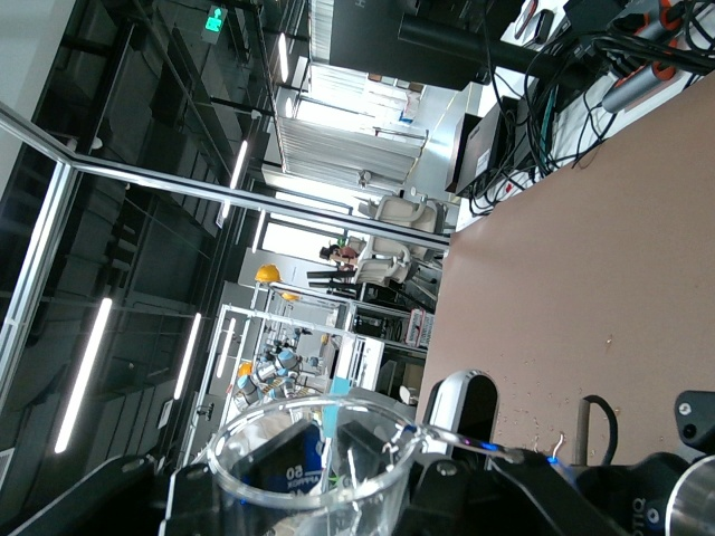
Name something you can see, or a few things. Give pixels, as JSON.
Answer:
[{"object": "tilted clear cup", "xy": [318, 458]}]

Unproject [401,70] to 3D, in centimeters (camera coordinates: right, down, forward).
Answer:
(9.1, -43.7, 94.4)

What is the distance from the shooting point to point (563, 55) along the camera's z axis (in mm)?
705

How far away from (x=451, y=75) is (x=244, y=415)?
37.61 inches

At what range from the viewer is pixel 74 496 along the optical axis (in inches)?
3.49

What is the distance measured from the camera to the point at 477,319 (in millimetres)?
954

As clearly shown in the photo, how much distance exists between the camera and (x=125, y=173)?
1267 mm

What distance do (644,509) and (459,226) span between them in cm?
114.6

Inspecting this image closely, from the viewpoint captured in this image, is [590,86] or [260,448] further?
[590,86]

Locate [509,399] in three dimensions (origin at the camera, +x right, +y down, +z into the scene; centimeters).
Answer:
(25.3, 21.8, 72.7)

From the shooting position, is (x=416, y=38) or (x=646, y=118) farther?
(x=416, y=38)

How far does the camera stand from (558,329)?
62.9cm

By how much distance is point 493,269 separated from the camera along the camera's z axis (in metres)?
0.932

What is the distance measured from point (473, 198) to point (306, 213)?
499mm

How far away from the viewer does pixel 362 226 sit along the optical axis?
1329 mm

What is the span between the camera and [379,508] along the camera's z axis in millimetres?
92

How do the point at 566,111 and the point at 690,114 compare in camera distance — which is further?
the point at 566,111

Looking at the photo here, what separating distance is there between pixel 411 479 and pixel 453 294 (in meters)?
1.090
